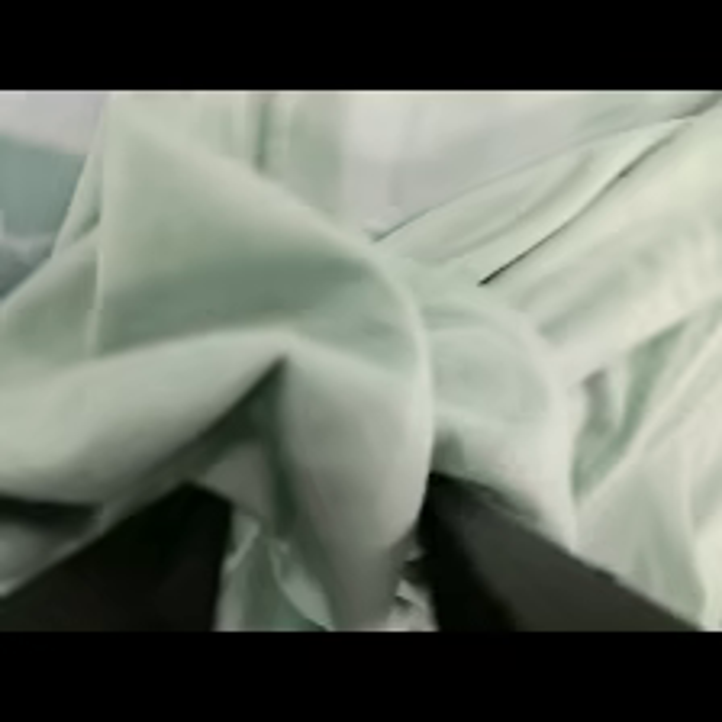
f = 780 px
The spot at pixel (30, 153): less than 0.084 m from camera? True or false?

false

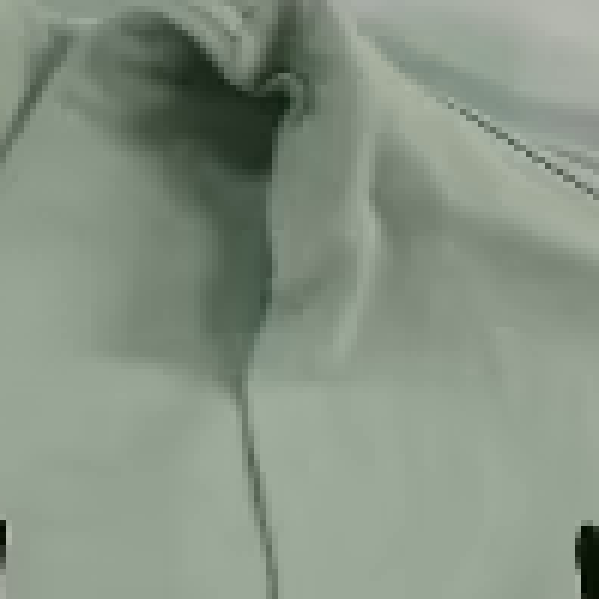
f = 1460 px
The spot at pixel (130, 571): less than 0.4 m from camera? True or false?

true

